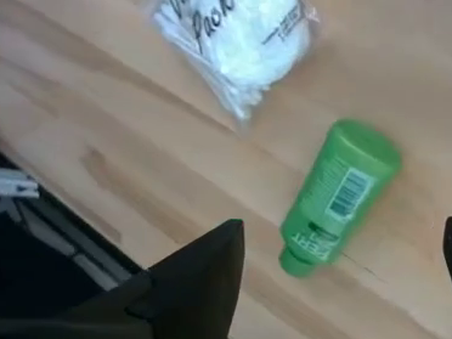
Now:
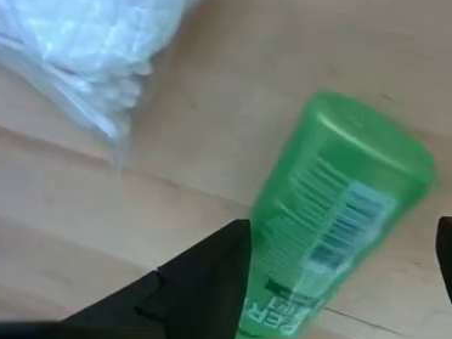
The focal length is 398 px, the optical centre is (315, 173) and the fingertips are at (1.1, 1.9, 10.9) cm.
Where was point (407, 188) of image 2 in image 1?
[382, 172]
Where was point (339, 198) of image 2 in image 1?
[344, 175]
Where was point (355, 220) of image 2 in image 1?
[353, 188]
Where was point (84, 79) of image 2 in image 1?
[236, 87]
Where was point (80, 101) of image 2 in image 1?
[230, 97]
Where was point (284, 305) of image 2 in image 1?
[318, 238]
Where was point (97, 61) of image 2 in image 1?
[245, 80]
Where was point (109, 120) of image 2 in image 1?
[241, 110]
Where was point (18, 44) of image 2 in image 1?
[209, 63]
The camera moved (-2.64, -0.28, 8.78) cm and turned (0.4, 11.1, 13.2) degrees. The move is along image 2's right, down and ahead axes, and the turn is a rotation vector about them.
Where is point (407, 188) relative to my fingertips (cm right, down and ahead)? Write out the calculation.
In image 1: (382, 172)
Lens distortion: small
With the camera's turn undone = (382, 172) rotated by (-0.4, -11.1, -13.2) degrees = (303, 168)
Shift in x = 303 - 407 = -104 px
Pixels from centre = 303 - 315 = -12 px
Depth = (focal length * move right - pixels from centre * move ahead) / shift = (398 * (-2.64) - (-12) * 8.78) / (-104) = (-1050.72 - (-105.36)) / (-104) = -945.36 / (-104) = 9.1 cm
Right of the camera = (x - centre x) * depth / focal length = (407 - 315) * 9.1 / 398 = 2.1 cm
Down from the camera = (y - centre y) * depth / focal length = (188 - 173) * 9.1 / 398 = 0.3 cm
Offset = (right, down, depth) - fingertips = (2.1, 0.3, 9.1) - (1.1, 1.9, 10.9) = (1.0, -1.6, -1.8) cm
Between the fingers? no
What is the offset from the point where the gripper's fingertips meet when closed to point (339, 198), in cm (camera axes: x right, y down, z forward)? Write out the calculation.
In image 1: (344, 175)
Lens distortion: small
With the camera's turn undone = (344, 175) rotated by (-0.4, -11.1, -13.2) degrees = (267, 180)
Shift in x = 267 - 339 = -72 px
Pixels from centre = 267 - 315 = -48 px
Depth = (focal length * move right - pixels from centre * move ahead) / shift = (398 * (-2.64) - (-48) * 8.78) / (-72) = (-1050.72 - (-421.44)) / (-72) = -629.28 / (-72) = 8.7 cm
Right of the camera = (x - centre x) * depth / focal length = (339 - 315) * 8.7 / 398 = 0.5 cm
Down from the camera = (y - centre y) * depth / focal length = (198 - 173) * 8.7 / 398 = 0.5 cm
Offset = (right, down, depth) - fingertips = (0.5, 0.5, 8.7) - (1.1, 1.9, 10.9) = (-0.6, -1.4, -2.2) cm
Between the fingers? no
